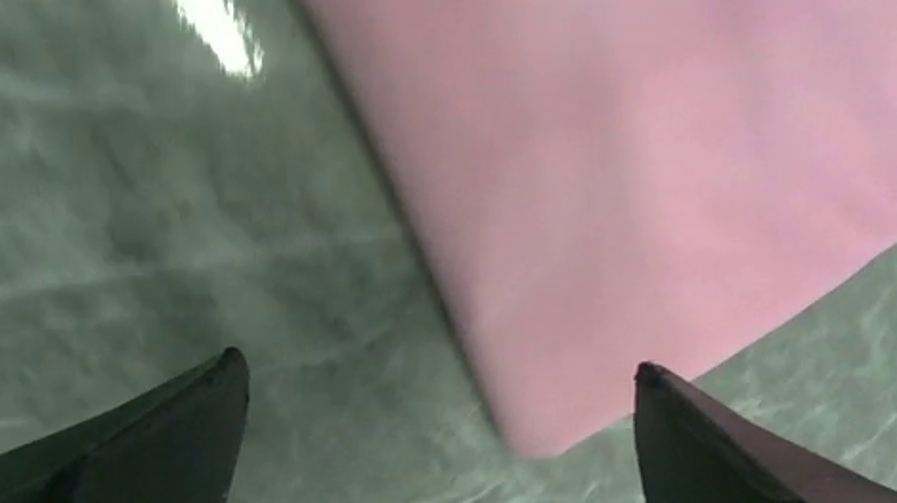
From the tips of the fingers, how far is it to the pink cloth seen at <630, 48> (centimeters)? 11.8 centimeters
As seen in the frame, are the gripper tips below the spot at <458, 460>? no
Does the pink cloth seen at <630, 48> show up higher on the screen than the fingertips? yes
